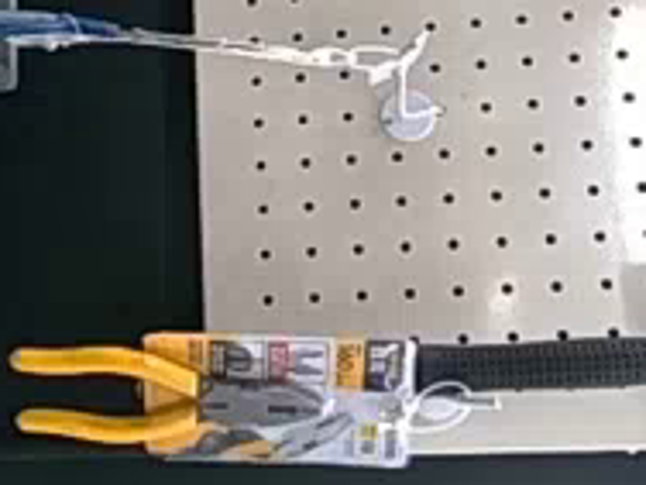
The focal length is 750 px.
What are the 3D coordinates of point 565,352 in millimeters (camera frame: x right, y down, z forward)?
(114, 53, 392)

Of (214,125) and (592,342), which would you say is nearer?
(592,342)

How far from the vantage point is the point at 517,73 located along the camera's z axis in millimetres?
504

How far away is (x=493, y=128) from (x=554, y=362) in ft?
0.554

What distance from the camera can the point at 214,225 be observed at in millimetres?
478

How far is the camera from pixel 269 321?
47.0 centimetres

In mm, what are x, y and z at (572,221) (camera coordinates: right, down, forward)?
(148, -13, 490)

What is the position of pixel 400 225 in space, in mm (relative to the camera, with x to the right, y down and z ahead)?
(46, -11, 484)

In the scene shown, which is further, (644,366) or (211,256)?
(211,256)

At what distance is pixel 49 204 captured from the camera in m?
0.500

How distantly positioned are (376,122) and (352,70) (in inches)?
1.52

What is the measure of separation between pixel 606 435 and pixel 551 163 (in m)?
0.164

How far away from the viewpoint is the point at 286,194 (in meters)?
0.484

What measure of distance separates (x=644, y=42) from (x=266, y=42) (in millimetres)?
239

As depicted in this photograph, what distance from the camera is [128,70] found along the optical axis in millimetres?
518

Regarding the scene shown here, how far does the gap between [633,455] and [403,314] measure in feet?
0.517

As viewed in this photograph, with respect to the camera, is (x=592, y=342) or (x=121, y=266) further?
(x=121, y=266)

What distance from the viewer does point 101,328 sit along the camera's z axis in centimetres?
48.5

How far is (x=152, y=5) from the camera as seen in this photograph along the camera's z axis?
52.4cm

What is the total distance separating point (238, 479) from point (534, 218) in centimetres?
24.5

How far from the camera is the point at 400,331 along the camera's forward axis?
474mm
